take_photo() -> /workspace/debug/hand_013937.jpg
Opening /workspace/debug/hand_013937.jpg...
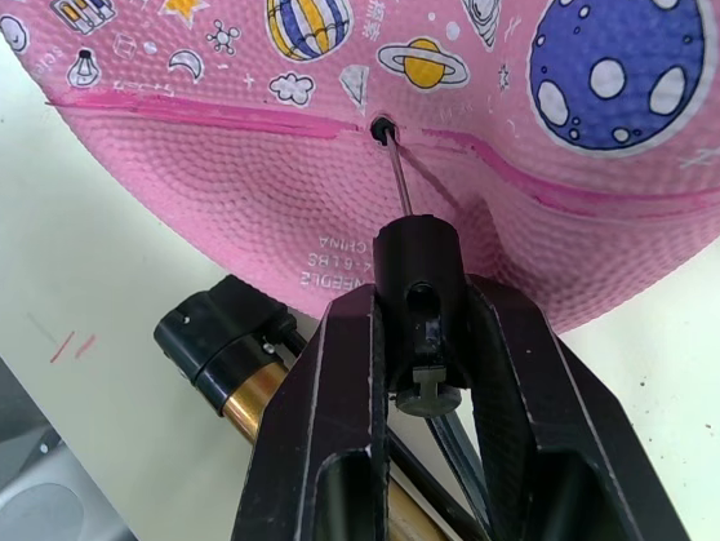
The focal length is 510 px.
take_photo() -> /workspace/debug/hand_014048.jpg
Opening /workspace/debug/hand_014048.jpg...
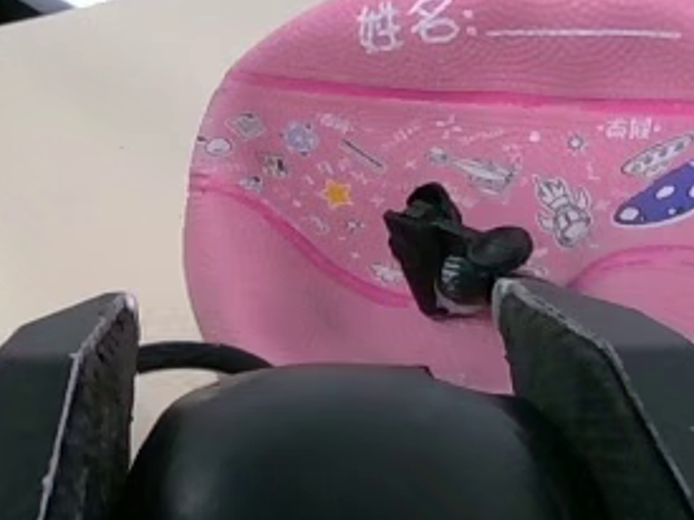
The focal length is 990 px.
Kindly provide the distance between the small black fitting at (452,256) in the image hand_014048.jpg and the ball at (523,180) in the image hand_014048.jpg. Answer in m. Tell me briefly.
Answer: Close to 0.039 meters.
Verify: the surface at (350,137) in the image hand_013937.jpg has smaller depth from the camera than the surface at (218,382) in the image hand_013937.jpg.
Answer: Yes
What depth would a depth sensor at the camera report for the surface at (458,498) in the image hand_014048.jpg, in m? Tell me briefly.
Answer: Estimated at 0.070 meters.
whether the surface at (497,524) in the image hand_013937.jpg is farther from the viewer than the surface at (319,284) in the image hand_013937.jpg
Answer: No
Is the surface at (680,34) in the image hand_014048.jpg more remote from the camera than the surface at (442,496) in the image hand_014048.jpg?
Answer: Yes
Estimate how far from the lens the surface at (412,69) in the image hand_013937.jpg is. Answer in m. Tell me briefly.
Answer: Somewhere near 0.119 meters.
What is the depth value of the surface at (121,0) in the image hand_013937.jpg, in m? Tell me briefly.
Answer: 0.119 meters.
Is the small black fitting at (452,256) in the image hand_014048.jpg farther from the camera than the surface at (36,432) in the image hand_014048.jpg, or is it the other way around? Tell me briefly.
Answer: My answer is the small black fitting at (452,256) in the image hand_014048.jpg.
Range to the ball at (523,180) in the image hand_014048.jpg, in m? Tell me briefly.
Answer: The camera is 0.262 meters from the ball at (523,180) in the image hand_014048.jpg.
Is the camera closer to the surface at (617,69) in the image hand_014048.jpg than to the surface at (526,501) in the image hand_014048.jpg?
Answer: No
